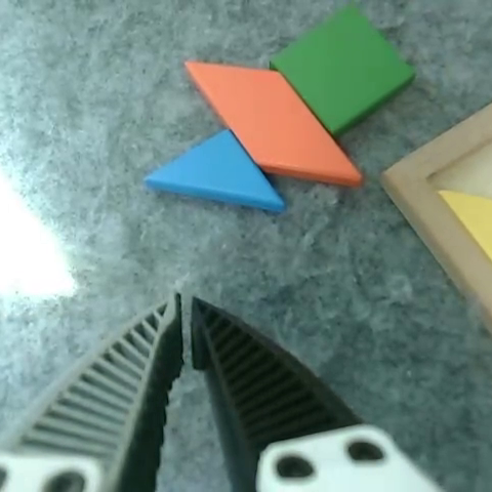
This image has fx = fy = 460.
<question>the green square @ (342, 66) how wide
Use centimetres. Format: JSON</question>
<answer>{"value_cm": 3.2}</answer>
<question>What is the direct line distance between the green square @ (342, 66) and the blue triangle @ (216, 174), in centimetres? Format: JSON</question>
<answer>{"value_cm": 5.2}</answer>
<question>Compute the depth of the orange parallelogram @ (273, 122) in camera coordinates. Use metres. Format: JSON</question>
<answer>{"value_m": 0.143}</answer>
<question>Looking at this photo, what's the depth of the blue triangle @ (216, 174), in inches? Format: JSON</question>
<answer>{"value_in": 5.5}</answer>
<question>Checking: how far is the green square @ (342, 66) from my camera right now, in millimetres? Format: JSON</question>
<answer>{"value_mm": 144}</answer>
